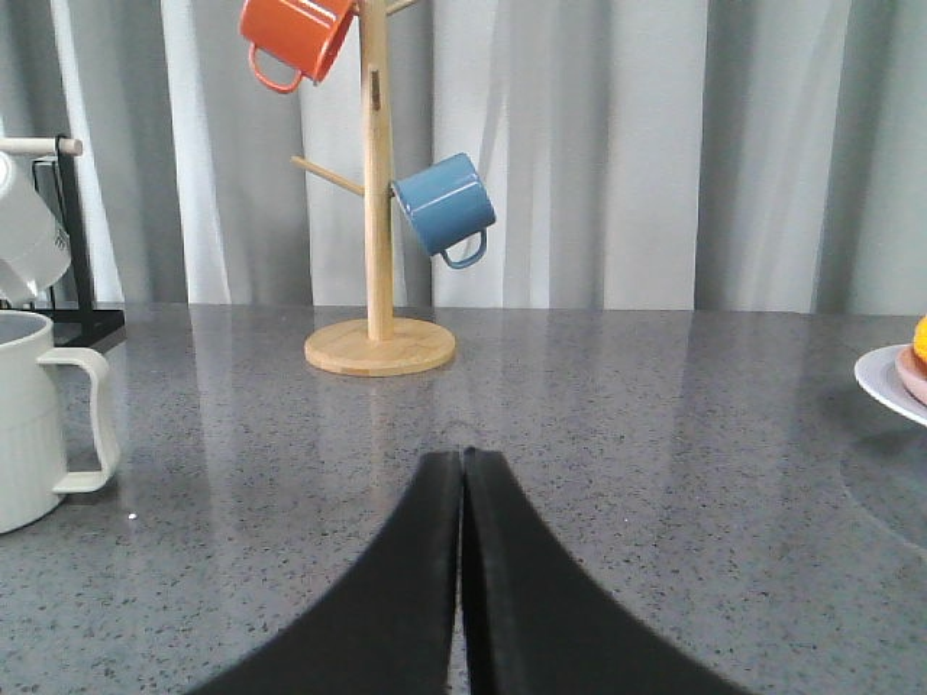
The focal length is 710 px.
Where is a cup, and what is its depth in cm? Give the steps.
Position in the image: (445, 203)
Opposite edges: (416, 231), (487, 196)
Apparent size = sqrt((487 - 416)**2 + (231 - 196)**2) = 79 px
Actual size ~ 6.5 cm
Depth = focal length * actual size / apparent size = 710 * 6.5 / 79 = 58.4 cm
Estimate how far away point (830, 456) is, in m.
0.447
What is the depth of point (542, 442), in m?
0.463
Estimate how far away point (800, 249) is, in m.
0.743
